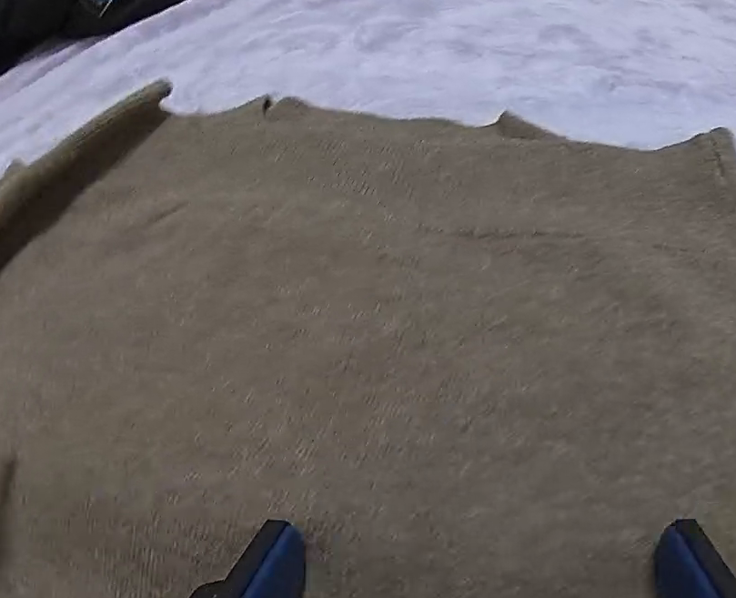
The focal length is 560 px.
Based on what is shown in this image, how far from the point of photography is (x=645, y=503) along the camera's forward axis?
0.375 ft

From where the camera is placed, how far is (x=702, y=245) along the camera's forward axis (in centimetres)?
18.9

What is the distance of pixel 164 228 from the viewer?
0.232 meters

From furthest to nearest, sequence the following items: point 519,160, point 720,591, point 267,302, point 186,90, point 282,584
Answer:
point 186,90
point 519,160
point 267,302
point 282,584
point 720,591

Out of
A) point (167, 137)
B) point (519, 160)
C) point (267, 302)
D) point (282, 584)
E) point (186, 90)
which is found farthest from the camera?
point (186, 90)

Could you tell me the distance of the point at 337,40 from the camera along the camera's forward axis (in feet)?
1.220

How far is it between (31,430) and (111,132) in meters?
0.180

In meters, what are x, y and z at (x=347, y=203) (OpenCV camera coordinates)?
(-0.009, -0.039, 0.230)

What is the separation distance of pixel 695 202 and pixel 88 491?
0.248 m

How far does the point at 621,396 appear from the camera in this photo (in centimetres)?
14.1

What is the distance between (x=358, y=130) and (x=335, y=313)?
13.4 cm

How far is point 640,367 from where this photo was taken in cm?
14.9

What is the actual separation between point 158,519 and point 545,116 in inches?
10.28

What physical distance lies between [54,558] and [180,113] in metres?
0.277

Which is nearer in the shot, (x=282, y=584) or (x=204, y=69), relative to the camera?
(x=282, y=584)

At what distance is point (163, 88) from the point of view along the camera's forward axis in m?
0.301

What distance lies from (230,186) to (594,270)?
165 millimetres

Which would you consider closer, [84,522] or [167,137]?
[84,522]

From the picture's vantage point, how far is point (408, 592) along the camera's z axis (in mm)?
111

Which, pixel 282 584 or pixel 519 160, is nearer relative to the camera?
pixel 282 584

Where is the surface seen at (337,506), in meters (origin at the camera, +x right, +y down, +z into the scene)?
(-0.008, 0.049, 0.127)

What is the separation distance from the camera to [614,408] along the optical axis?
0.138m

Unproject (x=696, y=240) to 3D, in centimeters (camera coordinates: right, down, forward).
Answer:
(12.6, -2.7, 19.1)
